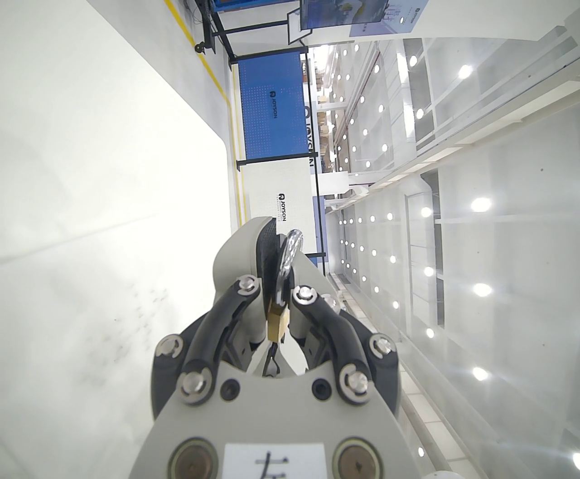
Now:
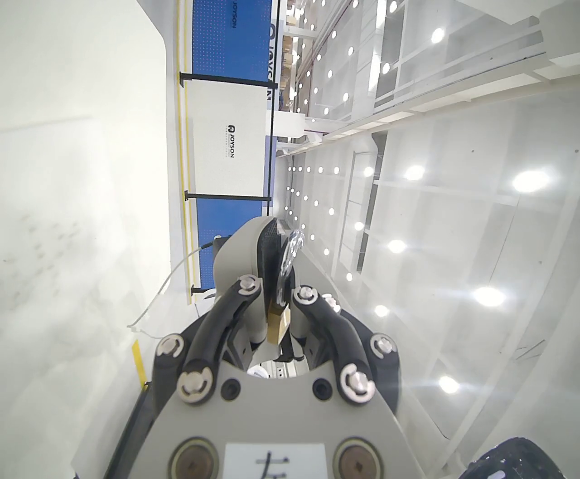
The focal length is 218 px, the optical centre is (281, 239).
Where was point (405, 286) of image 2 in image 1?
[505, 338]
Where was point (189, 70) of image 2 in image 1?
[243, 158]
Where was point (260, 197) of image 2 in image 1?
[314, 254]
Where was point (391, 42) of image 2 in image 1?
[420, 90]
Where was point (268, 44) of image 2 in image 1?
[305, 122]
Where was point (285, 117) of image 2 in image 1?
[328, 177]
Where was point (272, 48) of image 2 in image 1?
[308, 124]
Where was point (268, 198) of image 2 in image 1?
[322, 254]
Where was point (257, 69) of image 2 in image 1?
[298, 144]
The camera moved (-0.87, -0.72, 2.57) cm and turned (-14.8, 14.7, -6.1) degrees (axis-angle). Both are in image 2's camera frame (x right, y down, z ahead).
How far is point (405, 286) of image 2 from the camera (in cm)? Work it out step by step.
Same point in image 1: (505, 338)
Lens distortion: too large to triangulate
Estimated depth ≈ 471.8 cm
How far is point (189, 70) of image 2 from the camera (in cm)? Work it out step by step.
Same point in image 1: (243, 158)
Lens distortion: too large to triangulate
Estimated depth ≈ 240.6 cm
